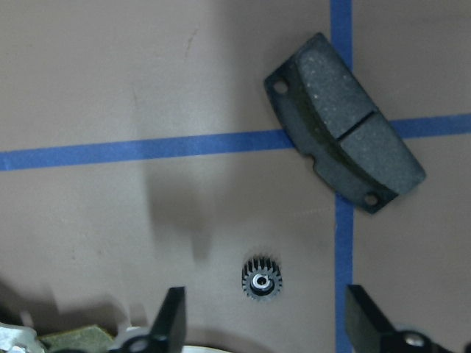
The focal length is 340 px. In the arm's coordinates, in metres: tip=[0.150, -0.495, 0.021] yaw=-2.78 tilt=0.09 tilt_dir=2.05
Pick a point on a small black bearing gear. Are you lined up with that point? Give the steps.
Small black bearing gear: pixel (261, 278)
Where the gripper would land: (260, 278)
Error right in the picture ≈ 0.001 m
Error up in the picture ≈ -0.001 m
Picture right, in the arm's axes = (cos(yaw), sin(yaw)) = (cos(-2.78), sin(-2.78)) = (-0.935, -0.354)
Picture up, in the arm's axes = (-sin(yaw), cos(yaw)) = (0.354, -0.935)
Move = error right × picture right + error up × picture up = 0.001 × (-0.935, -0.354) + (-0.001) × (0.354, -0.935) = (-0.001, 0.001) m
New position = tip + move = (0.150, -0.495) + (-0.001, 0.001) = (0.149, -0.494) m
Length of the move = √((-0.001)² + 0.001²) = 0.001 m
Lined up (within 0.02 m)? 0.001 < 0.02, so yes
